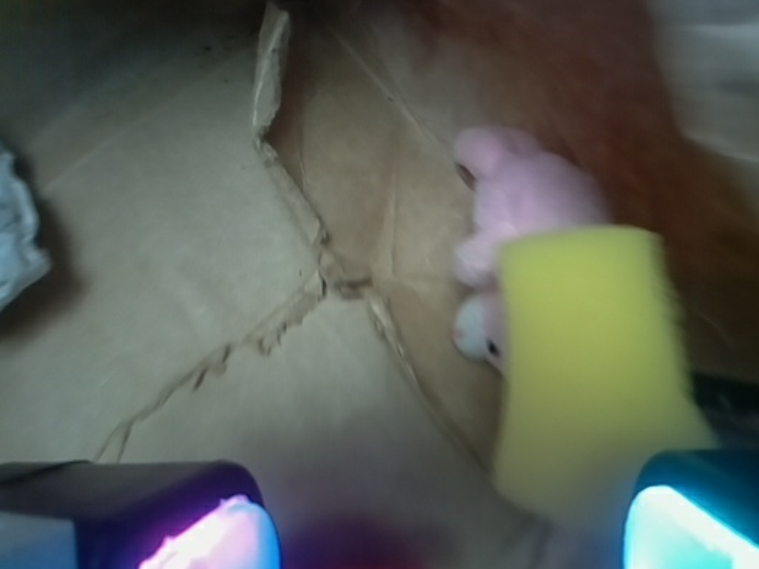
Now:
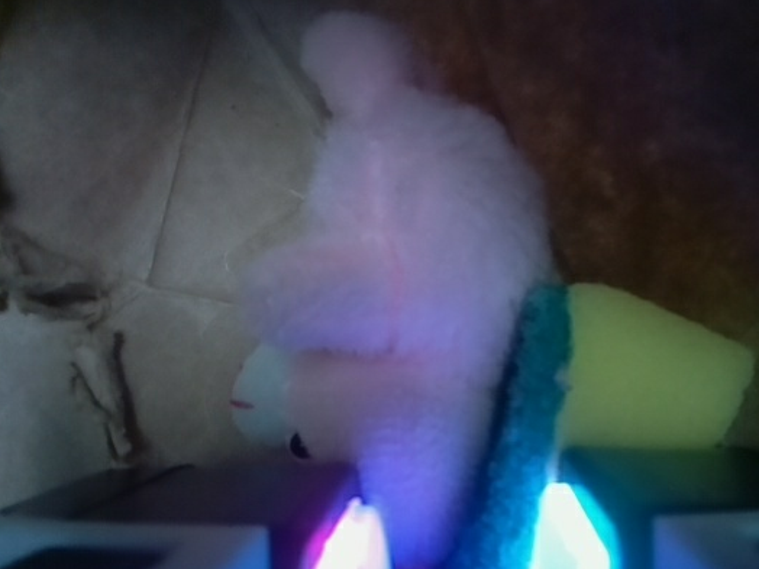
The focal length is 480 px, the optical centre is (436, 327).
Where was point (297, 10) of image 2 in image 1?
[442, 111]
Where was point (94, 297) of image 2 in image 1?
[371, 284]
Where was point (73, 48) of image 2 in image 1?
[337, 154]
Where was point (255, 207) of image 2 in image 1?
[438, 226]
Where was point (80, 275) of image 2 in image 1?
[363, 273]
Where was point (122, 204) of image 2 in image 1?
[376, 234]
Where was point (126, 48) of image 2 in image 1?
[362, 150]
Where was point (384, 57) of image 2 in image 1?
[494, 130]
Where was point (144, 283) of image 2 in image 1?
[390, 274]
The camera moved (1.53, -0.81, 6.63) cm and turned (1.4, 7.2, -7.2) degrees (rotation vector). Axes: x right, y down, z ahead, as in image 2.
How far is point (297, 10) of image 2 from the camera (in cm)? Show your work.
Same point in image 1: (442, 111)
Lens distortion: too large to triangulate
Depth by eye ≈ 7.9 cm
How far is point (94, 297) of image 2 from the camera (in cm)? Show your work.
Same point in image 1: (371, 284)
Lens distortion: too large to triangulate
Depth by eye ≈ 6.6 cm
